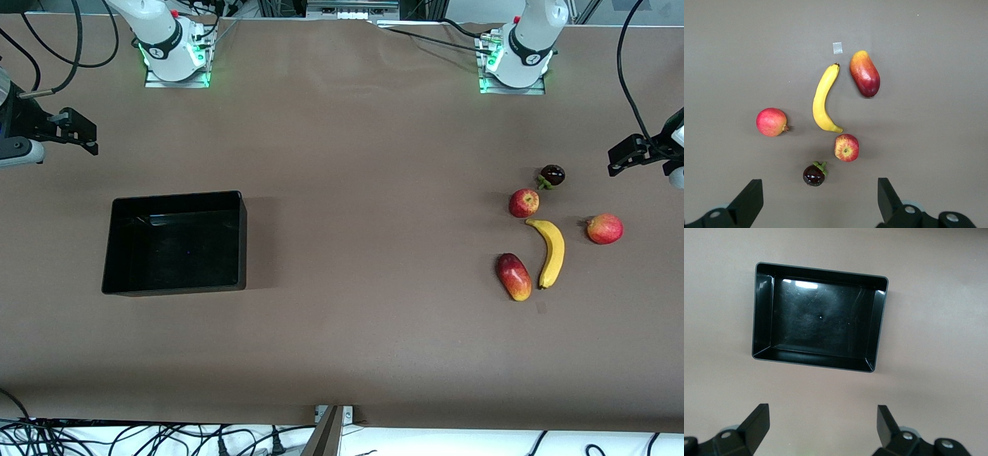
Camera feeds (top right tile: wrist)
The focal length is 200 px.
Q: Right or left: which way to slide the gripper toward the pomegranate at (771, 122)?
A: left
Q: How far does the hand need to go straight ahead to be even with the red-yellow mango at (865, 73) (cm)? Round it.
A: 33 cm
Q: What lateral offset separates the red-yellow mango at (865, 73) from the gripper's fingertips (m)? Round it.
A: right: 0.09 m
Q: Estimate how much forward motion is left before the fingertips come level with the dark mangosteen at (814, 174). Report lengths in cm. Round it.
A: 36 cm
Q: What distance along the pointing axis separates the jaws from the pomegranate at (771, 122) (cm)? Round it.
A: 33 cm
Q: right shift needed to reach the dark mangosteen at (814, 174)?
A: no
